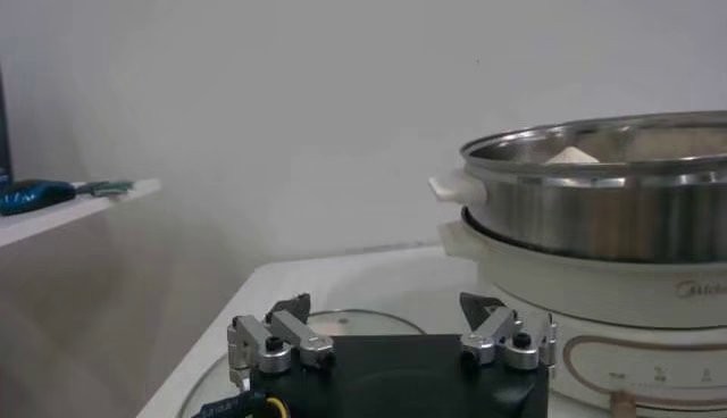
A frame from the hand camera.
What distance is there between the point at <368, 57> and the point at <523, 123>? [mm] 297 mm.
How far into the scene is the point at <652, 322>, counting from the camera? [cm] 27.4 cm.
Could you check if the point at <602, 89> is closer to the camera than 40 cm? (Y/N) N.
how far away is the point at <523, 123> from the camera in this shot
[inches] 26.1 in.
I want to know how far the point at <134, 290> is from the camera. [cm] 81.5 cm.
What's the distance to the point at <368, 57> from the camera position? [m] 0.646 m.
